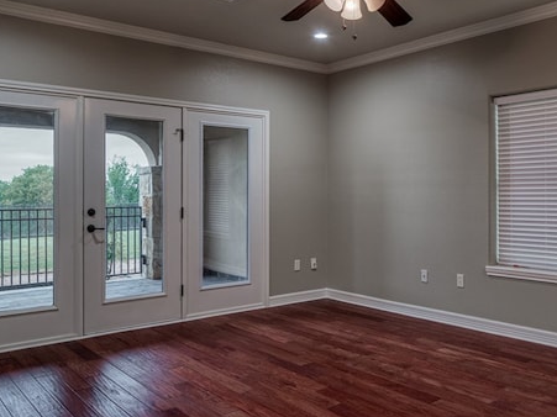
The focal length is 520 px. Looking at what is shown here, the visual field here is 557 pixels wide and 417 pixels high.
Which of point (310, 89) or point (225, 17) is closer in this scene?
point (225, 17)

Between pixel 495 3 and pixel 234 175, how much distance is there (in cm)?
299

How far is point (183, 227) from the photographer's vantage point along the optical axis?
5195 mm

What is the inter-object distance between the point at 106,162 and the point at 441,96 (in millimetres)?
3203

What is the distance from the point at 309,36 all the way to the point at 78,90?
7.15 feet

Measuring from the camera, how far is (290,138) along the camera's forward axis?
598 cm

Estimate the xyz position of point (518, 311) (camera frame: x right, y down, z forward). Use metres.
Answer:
(2.06, 0.89, 4.42)

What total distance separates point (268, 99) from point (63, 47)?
2.14 m

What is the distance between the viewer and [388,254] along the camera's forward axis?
5.53 meters

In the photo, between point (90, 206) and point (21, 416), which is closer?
point (21, 416)

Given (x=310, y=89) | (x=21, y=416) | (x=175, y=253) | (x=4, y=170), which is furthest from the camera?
(x=310, y=89)

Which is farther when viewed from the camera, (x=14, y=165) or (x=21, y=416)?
(x=14, y=165)

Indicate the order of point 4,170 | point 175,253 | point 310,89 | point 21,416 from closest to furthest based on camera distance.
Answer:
point 21,416, point 4,170, point 175,253, point 310,89

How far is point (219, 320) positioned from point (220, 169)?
1.53m

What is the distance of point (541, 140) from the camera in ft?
14.1

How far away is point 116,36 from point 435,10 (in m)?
2.83

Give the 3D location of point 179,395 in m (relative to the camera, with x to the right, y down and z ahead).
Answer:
(-0.61, 1.17, 3.35)

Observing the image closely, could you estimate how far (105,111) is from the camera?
15.5 feet

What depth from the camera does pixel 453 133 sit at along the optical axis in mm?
4879

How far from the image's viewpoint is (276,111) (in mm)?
5842

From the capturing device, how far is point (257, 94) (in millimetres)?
5699

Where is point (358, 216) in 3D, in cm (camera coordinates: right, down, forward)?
(91, 9, 588)

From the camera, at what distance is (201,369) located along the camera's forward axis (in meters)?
3.83
